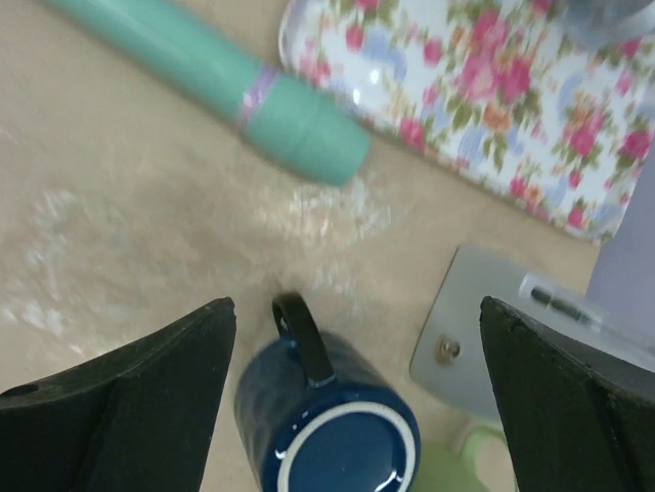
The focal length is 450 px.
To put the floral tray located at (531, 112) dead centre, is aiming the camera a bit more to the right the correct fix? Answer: Yes
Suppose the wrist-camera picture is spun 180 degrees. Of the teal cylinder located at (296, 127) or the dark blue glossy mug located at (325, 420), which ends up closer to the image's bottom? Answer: The teal cylinder
